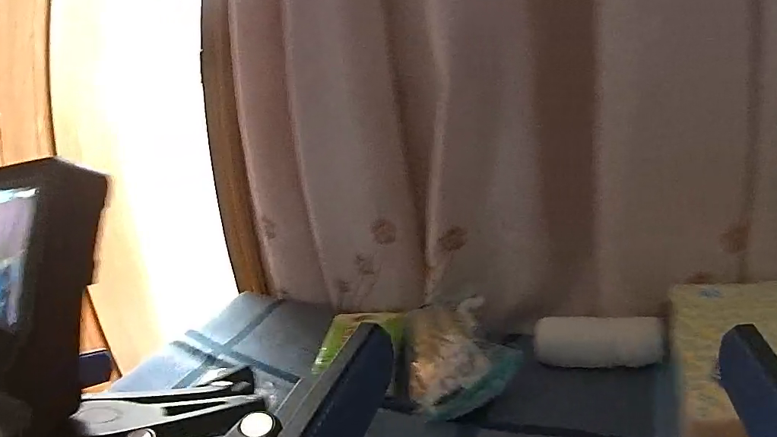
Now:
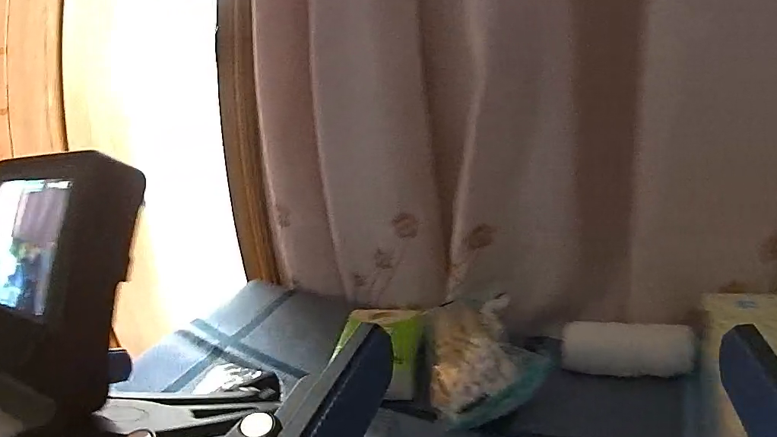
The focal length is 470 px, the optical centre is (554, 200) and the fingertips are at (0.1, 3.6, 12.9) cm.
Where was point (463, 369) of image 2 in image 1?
[438, 364]
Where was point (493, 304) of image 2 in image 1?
[469, 303]
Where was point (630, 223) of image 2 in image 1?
[594, 220]
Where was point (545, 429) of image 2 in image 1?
[520, 419]
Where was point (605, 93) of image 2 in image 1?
[564, 97]
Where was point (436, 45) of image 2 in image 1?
[402, 56]
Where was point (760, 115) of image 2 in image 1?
[714, 112]
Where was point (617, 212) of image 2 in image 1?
[581, 211]
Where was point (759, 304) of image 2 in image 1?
[723, 293]
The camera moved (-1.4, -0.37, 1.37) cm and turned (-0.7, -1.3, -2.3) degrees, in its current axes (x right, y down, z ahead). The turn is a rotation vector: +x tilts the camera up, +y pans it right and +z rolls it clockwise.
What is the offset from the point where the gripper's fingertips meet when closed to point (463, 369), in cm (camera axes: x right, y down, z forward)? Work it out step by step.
In image 1: (438, 364)
Lens distortion: too large to triangulate
Depth by eye ≈ 23.4 cm
Right of the camera ≈ -4.8 cm
Down from the camera ≈ 9.0 cm
Offset = (right, down, depth) - fingertips = (-4.8, 9.0, 23.4) - (0.1, 3.6, 12.9) = (-4.9, 5.4, 10.5) cm
If I closed now, would that point be between the fingertips? no
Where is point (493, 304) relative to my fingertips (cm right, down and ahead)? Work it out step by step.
In image 1: (469, 303)
Lens distortion: too large to triangulate
Depth by eye ≈ 29.5 cm
Right of the camera ≈ -3.9 cm
Down from the camera ≈ 6.7 cm
Offset = (right, down, depth) - fingertips = (-3.9, 6.7, 29.5) - (0.1, 3.6, 12.9) = (-4.0, 3.1, 16.6) cm
If I closed now, would that point be between the fingertips? no
